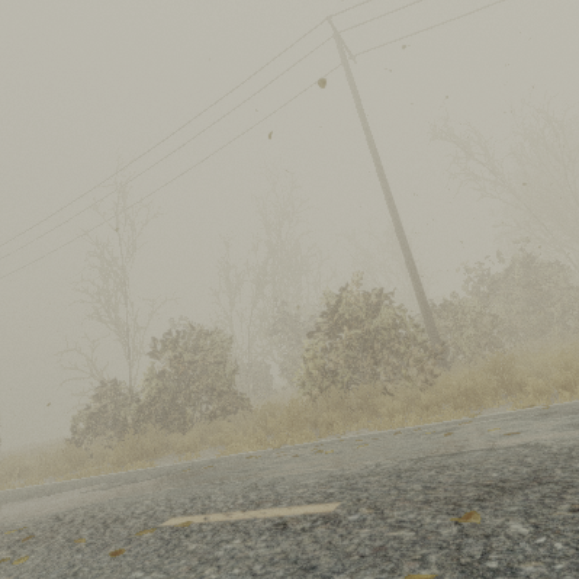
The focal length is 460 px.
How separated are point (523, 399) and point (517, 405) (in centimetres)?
80

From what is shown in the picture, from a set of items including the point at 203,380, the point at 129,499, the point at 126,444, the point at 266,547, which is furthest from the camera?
the point at 203,380

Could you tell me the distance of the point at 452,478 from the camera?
3.41 metres

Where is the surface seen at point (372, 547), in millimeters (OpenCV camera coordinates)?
(397, 1265, 2537)

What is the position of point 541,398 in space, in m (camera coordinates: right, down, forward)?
(3.79, 1.60, 7.60)

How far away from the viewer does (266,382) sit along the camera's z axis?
2331cm

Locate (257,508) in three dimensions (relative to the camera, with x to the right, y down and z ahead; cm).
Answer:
(-26, 161, 372)

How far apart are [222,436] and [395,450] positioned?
7082 millimetres

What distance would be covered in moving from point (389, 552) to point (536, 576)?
2.26 ft

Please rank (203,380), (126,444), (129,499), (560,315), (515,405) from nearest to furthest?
1. (129,499)
2. (515,405)
3. (126,444)
4. (203,380)
5. (560,315)

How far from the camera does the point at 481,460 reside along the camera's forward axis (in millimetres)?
3708

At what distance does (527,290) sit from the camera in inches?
633

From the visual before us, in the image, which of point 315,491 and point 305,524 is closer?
point 305,524

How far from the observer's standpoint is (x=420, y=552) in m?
2.37

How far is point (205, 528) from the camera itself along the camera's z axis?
11.5 feet

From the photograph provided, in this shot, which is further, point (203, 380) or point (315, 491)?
point (203, 380)

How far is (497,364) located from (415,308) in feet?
74.5

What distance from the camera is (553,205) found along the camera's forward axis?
2240 centimetres

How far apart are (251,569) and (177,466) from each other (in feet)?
18.1

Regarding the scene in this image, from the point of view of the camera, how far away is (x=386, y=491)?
135 inches

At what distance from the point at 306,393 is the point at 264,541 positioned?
782 centimetres

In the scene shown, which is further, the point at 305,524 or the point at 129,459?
the point at 129,459
